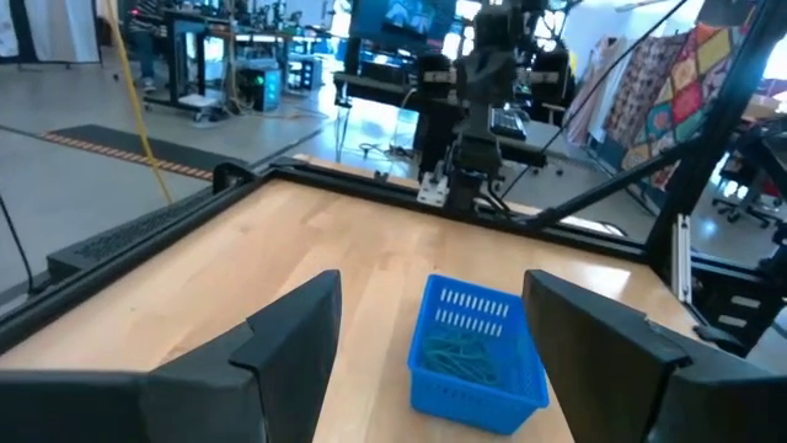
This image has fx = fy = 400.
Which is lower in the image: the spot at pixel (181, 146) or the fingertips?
The fingertips

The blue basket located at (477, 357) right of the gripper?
Yes

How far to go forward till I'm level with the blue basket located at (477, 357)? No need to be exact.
0.23 meters

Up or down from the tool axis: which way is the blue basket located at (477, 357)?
Down

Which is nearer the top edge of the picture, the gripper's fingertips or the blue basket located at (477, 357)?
The gripper's fingertips

